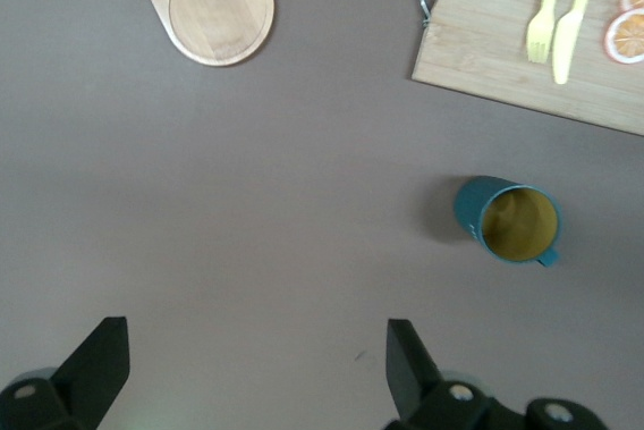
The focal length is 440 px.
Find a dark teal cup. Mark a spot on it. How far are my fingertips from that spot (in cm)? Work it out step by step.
Where the fingertips would meet: pixel (257, 343), depth ≈ 16.4 cm
Dark teal cup: pixel (511, 217), depth ≈ 52.3 cm
Forward = object depth − fingertip depth = 52.3 − 16.4 = 35.9 cm
Right of the fingertips ≈ 28.2 cm
Down from the fingertips ≈ -1.5 cm
Total distance = √(forward² + right² + down²) = √(35.9² + 28.2² + (-1.5)²) = 45.7 cm
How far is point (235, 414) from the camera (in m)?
0.606
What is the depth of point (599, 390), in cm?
55.7
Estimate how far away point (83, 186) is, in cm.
58.2
